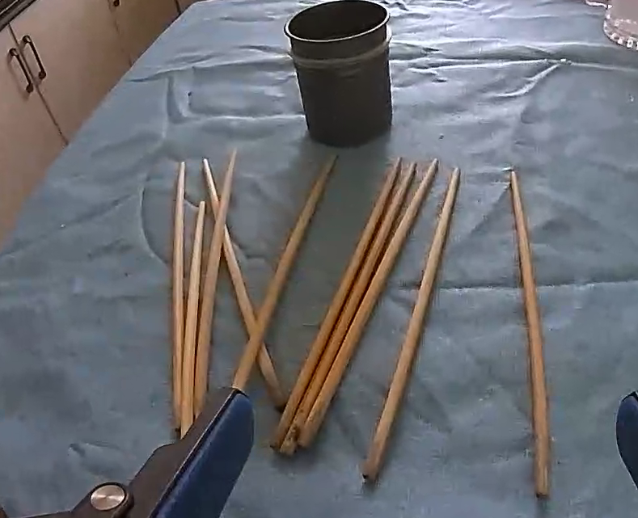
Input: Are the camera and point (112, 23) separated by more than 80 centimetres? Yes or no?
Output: yes
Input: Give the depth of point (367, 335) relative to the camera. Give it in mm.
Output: 295 millimetres
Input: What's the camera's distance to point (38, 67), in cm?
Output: 106.0 centimetres
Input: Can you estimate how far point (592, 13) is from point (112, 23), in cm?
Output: 134.5 centimetres
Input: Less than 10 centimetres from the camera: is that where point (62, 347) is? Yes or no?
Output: no
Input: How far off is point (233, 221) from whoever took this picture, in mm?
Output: 377 millimetres
